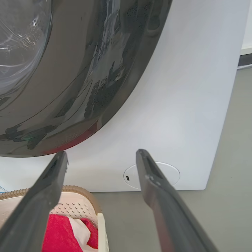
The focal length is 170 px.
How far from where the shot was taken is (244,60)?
1.983 feet

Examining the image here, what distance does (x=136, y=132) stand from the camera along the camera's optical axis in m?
0.258

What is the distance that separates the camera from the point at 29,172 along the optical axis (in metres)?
0.348

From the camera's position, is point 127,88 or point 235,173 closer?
point 127,88

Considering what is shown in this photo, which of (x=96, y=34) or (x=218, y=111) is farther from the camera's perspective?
(x=218, y=111)

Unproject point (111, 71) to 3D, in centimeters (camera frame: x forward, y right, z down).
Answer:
(14.6, -1.2, -4.6)

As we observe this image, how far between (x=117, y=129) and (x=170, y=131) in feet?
0.243

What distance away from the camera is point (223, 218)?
357mm

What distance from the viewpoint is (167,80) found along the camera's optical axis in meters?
0.199

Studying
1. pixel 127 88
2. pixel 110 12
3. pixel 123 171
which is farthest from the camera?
pixel 123 171

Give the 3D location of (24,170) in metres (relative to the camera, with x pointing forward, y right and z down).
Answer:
(0.345, -0.220, 0.099)

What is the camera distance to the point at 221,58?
186 millimetres

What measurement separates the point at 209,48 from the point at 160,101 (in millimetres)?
72

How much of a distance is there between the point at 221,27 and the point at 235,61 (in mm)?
42

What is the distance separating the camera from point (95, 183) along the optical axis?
37.3 centimetres

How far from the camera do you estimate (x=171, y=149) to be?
0.928ft

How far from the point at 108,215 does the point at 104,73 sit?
0.339 meters
